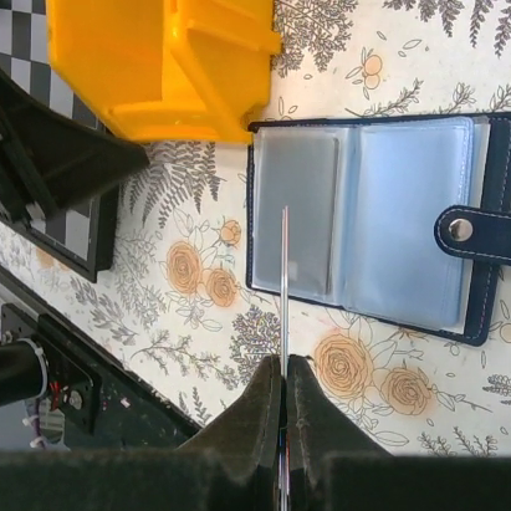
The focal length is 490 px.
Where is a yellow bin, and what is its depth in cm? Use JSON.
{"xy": [167, 69], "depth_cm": 33.1}
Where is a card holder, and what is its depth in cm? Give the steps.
Position in the image: (384, 195)
Edges: (389, 118), (389, 321)
Size in the image = 321 - 118 = 203 px
Real size ≈ 10.1 cm
Depth = focal length · real size / size in the image = 490 · 10.1 / 203 = 24.4 cm
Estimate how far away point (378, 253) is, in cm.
25.0
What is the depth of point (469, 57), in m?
0.219
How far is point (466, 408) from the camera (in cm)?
24.5
